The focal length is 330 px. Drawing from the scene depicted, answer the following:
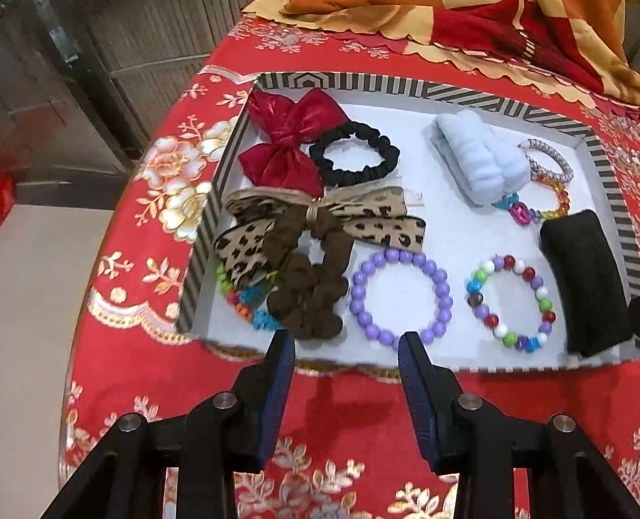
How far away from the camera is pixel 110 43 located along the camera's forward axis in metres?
0.64

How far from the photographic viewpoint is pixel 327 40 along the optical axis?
0.33 metres

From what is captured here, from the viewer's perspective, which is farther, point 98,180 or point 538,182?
point 98,180

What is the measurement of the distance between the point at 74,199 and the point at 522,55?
180.1 cm

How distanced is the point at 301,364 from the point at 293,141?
0.16 metres

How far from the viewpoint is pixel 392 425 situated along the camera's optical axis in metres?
0.18

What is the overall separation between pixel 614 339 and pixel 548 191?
14.2cm

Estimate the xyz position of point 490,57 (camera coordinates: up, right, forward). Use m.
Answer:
(0.260, 0.211, 0.312)

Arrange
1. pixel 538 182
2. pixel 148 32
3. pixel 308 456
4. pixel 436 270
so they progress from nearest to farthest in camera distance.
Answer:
pixel 308 456
pixel 436 270
pixel 538 182
pixel 148 32

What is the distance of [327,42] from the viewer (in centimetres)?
33.2

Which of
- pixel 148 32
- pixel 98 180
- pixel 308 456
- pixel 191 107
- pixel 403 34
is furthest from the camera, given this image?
pixel 98 180

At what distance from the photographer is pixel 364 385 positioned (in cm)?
18.7

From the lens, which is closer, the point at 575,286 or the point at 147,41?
the point at 575,286

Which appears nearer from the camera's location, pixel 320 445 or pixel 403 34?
pixel 320 445

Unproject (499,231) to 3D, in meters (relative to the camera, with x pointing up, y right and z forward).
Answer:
(0.022, 0.135, 0.220)

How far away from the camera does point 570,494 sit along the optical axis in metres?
0.04

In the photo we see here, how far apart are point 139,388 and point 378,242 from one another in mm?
196

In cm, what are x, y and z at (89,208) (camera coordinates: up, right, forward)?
(24.3, -110.7, 126.4)

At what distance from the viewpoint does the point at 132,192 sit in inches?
9.38

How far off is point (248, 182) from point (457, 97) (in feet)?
0.64

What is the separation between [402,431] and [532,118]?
29.0 centimetres

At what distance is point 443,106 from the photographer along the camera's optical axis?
0.840ft

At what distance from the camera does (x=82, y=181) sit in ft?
4.16
